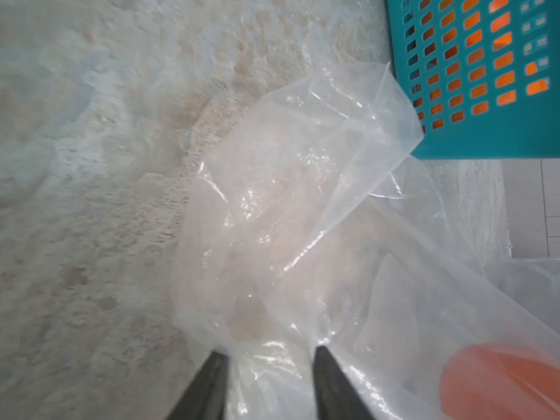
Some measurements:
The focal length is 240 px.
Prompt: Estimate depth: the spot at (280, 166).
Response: 131 mm

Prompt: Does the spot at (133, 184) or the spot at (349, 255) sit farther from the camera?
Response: the spot at (349, 255)

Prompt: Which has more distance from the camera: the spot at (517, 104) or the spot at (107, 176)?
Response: the spot at (517, 104)

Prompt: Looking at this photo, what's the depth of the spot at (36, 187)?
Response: 75 mm

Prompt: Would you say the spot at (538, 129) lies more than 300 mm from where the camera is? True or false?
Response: false

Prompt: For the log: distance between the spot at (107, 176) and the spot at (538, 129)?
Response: 225 mm

